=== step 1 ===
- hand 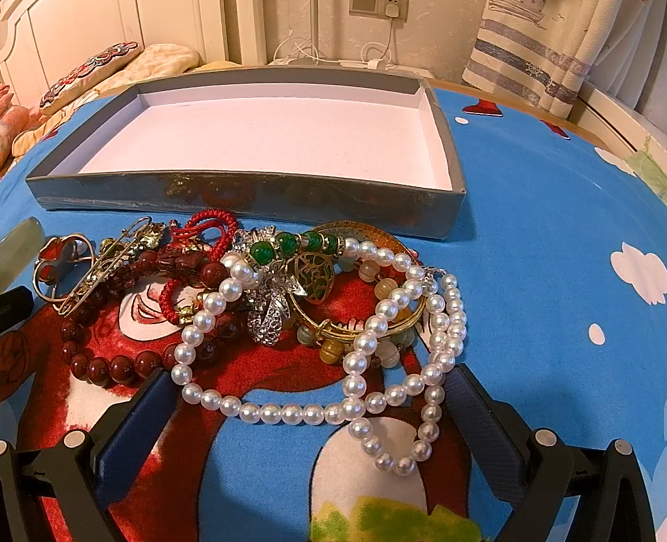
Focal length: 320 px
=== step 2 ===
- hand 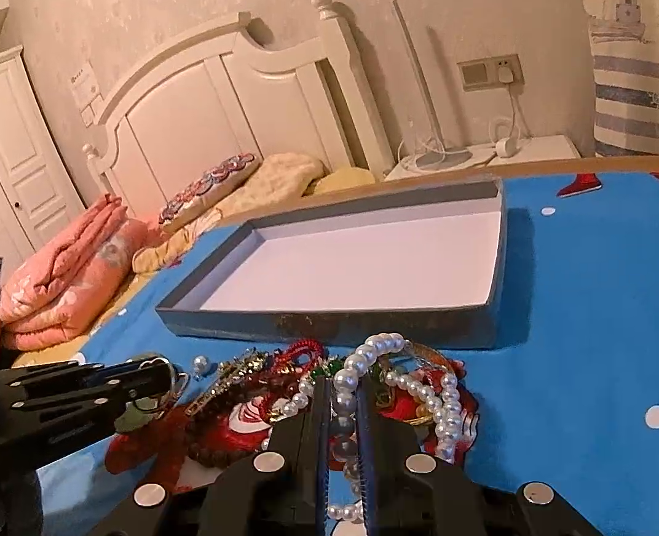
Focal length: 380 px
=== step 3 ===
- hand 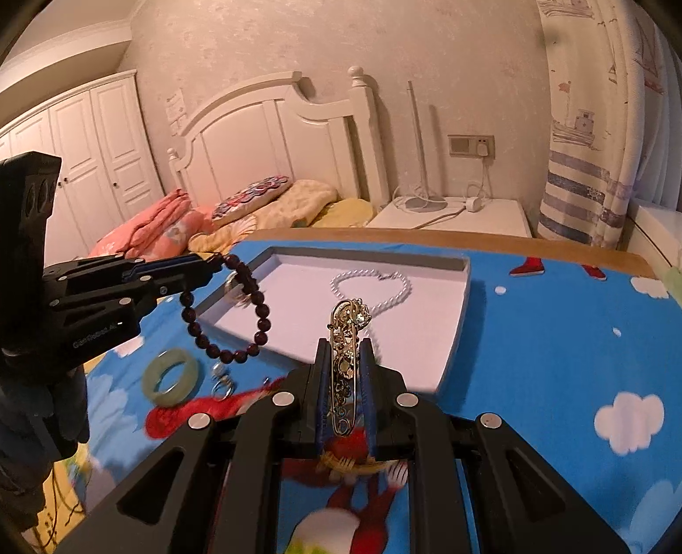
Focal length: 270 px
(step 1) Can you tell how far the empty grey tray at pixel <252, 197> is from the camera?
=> It's 14.9 centimeters away.
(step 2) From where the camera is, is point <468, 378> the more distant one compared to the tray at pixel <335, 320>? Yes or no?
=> no
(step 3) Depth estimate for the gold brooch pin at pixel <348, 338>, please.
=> It's about 12.7 centimeters away.
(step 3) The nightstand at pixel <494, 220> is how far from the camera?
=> Close to 73.2 centimeters.
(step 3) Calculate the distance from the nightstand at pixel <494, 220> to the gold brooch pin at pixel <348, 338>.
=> About 79.5 centimeters apart.
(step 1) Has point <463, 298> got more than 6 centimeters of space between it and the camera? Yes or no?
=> yes
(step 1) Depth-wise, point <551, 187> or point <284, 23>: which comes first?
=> Point <551, 187>, it seems.
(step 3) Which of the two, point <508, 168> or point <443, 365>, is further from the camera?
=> Point <508, 168>, it's more distant.
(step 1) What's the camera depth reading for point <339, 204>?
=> The depth is 14.7 centimeters.
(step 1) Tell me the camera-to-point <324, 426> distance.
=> Somewhere near 10.2 centimeters.
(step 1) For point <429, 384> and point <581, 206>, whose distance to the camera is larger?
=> Point <581, 206> is further away.
